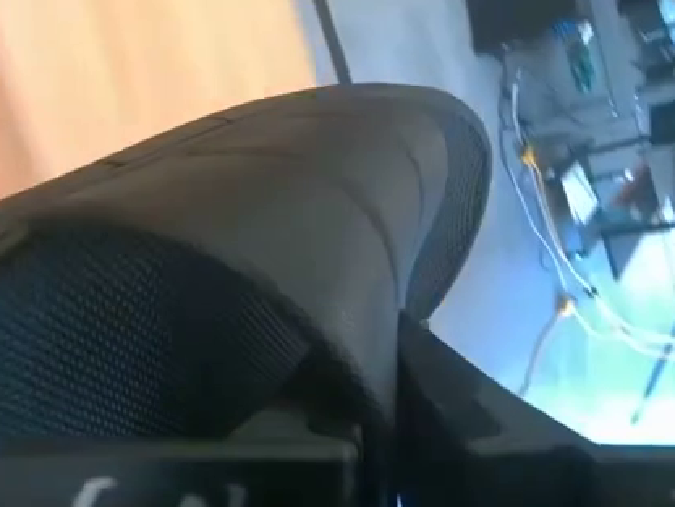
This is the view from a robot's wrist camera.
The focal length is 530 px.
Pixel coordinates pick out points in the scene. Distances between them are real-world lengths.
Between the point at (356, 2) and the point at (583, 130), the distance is 1.8 meters.
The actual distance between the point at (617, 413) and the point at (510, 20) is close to 2.6 meters.
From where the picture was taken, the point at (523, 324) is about 2.8 meters away.
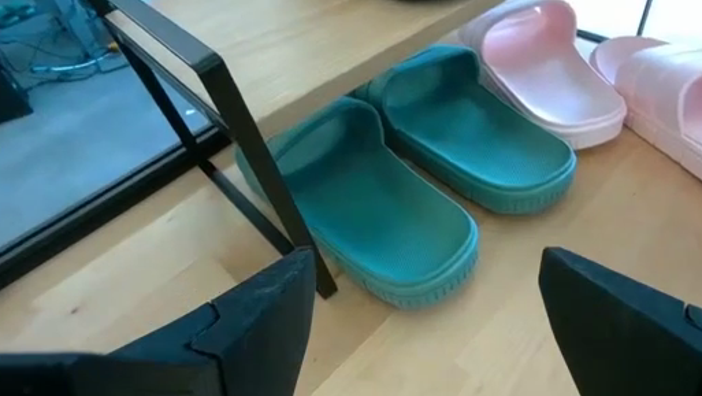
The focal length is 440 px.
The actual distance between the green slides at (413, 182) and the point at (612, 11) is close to 0.4 meters.
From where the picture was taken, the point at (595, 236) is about 0.3 meters away.
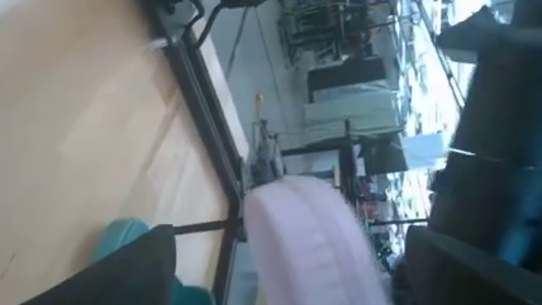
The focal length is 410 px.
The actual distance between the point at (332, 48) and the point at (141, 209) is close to 4.3 meters.
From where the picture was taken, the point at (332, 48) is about 4.5 meters away.
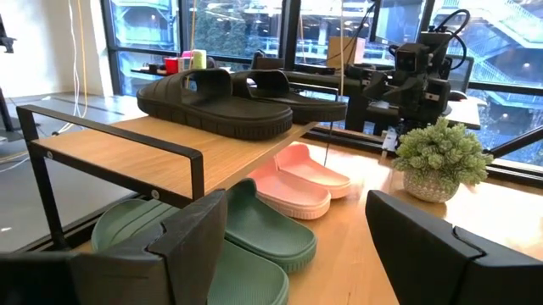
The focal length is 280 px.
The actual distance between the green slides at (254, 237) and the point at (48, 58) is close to 5.4 meters.
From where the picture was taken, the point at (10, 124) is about 2.9 meters away.
